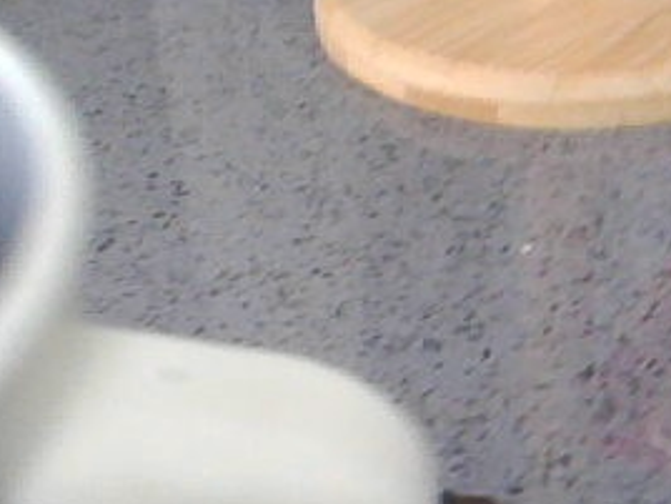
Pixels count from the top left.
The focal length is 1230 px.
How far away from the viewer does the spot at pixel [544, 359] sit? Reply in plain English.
The depth of the spot at pixel [544, 359] is 20.9 cm.
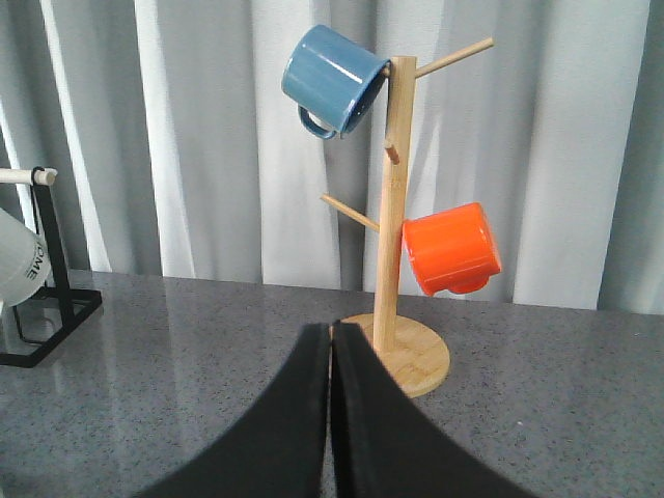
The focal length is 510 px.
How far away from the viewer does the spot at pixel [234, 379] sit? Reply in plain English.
The depth of the spot at pixel [234, 379] is 48.7 cm.
